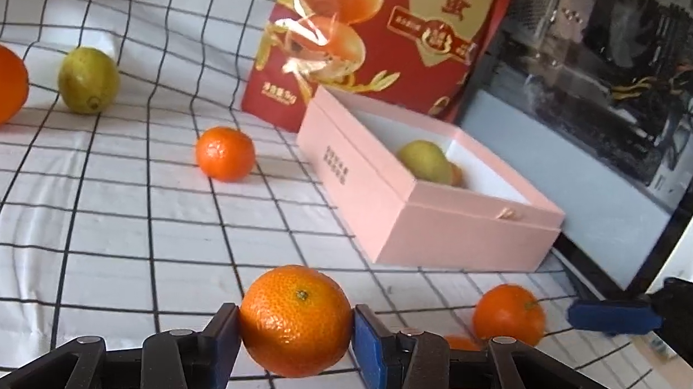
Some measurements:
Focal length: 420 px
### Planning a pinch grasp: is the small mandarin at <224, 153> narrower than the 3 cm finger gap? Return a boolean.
False

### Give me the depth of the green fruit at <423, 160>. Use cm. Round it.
37 cm.

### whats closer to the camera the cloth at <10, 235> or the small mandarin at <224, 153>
The cloth.

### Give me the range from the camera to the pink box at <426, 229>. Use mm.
280 mm.

